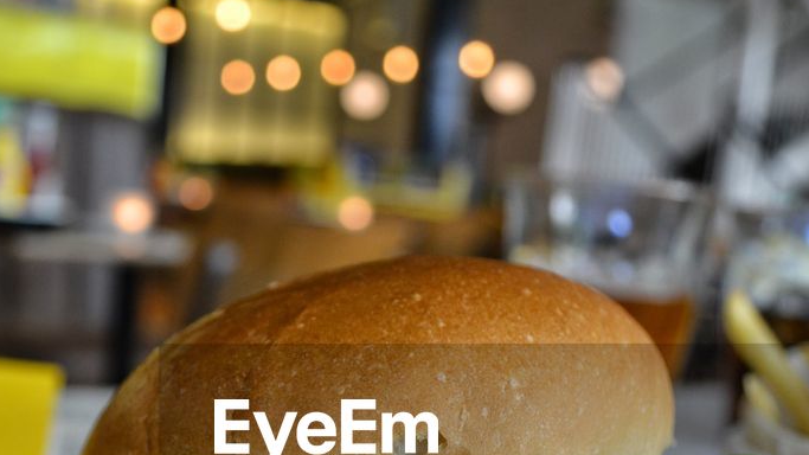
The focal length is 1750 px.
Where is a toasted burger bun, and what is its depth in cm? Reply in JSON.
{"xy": [395, 352], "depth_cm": 32.8}
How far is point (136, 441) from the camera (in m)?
0.348
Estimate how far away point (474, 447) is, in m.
0.326
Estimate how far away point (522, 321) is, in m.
0.342
